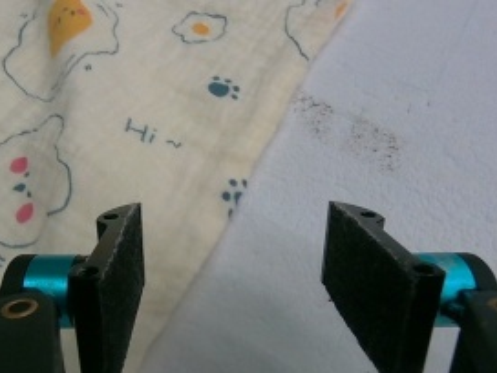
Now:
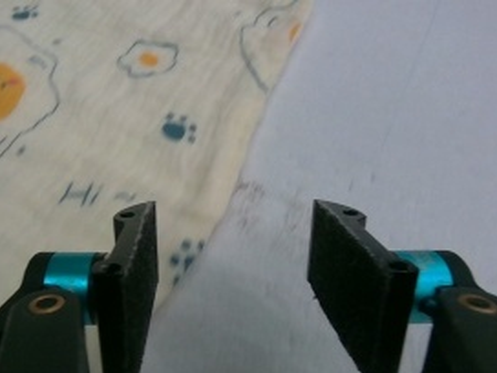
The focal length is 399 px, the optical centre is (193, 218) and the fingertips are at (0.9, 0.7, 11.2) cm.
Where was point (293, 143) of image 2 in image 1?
[354, 77]
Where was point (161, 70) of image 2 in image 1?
[211, 38]
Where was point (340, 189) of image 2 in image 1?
[399, 110]
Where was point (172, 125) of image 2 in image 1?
[217, 84]
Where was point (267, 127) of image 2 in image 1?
[328, 67]
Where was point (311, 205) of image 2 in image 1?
[375, 121]
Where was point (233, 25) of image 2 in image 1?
[281, 4]
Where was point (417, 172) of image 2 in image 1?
[470, 100]
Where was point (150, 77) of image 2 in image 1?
[201, 44]
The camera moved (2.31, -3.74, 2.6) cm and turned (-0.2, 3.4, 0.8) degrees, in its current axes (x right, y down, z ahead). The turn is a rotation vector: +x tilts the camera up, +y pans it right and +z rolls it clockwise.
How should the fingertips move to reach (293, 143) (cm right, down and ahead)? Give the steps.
In image 1: (354, 77)
Lens distortion: small
With the camera's turn undone = (354, 77) rotated by (0.2, -3.4, -0.8) degrees = (325, 76)
Shift in y = 76 − 143 = -67 px
Pixels from centre = 76 − 218 = -142 px
Depth = (focal length × move down − pixels from centre × move ahead) ÷ shift = (399 × (-3.74) − (-142) × 2.6) ÷ (-67) = (-1492.26 − (-369.2)) ÷ (-67) = -1123.06 ÷ (-67) = 16.8 cm
Right of the camera = (x − centre x) × depth ÷ focal length = (293 − 193) × 16.8 ÷ 399 = 4.2 cm
Down from the camera = (y − centre y) × depth ÷ focal length = (143 − 218) × 16.8 ÷ 399 = -3.2 cm
Offset = (right, down, depth) − fingertips = (4.2, -3.2, 16.8) − (0.9, 0.7, 11.2) = (3.3, -3.9, 5.6) cm
Would the fingertips close on that exact spot? no
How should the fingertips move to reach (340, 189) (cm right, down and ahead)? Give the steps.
In image 1: (399, 110)
Lens distortion: small
With the camera's turn undone = (399, 110) rotated by (0.2, -3.4, -0.8) degrees = (369, 109)
Shift in y = 109 − 189 = -80 px
Pixels from centre = 109 − 218 = -109 px
Depth = (focal length × move down − pixels from centre × move ahead) ÷ shift = (399 × (-3.74) − (-109) × 2.6) ÷ (-80) = (-1492.26 − (-283.4)) ÷ (-80) = -1208.86 ÷ (-80) = 15.1 cm
Right of the camera = (x − centre x) × depth ÷ focal length = (340 − 193) × 15.1 ÷ 399 = 5.6 cm
Down from the camera = (y − centre y) × depth ÷ focal length = (189 − 218) × 15.1 ÷ 399 = -1.1 cm
Offset = (right, down, depth) − fingertips = (5.6, -1.1, 15.1) − (0.9, 0.7, 11.2) = (4.7, -1.8, 3.9) cm
Would the fingertips close on that exact spot? no
